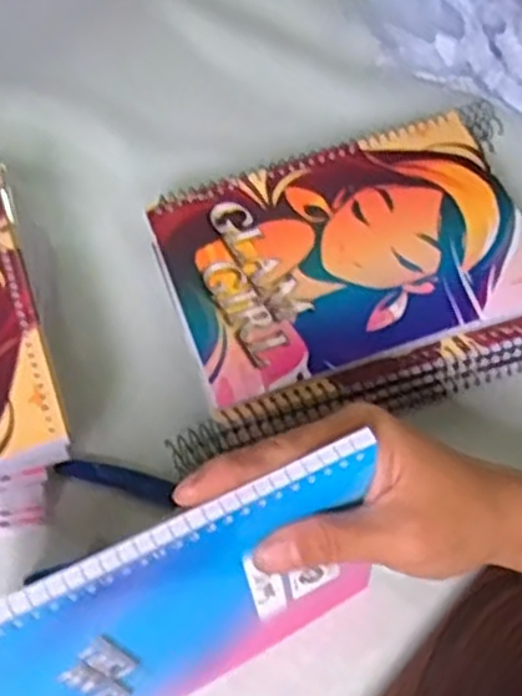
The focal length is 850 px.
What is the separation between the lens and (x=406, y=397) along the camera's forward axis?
452mm

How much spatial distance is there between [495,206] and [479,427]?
12.5cm

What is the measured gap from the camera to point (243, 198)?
50.1cm

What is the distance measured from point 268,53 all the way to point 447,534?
44.0 centimetres

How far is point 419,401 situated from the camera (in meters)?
0.46

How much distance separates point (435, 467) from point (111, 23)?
0.51 metres

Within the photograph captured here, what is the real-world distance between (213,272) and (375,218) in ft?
0.32

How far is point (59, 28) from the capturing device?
0.69m

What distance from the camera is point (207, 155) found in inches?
23.64

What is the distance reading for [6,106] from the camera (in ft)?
2.12

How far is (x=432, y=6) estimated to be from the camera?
606 millimetres

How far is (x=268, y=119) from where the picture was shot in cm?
60.7

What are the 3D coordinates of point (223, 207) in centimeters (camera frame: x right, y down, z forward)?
(-2.1, -7.9, 49.8)

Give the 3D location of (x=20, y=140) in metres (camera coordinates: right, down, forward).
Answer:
(-0.172, -0.146, 0.626)

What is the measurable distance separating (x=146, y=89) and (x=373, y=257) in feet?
0.86

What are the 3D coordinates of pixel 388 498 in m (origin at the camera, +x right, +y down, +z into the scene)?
(0.047, 0.056, 0.309)

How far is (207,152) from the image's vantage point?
1.976 feet

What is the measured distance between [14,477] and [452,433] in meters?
0.23
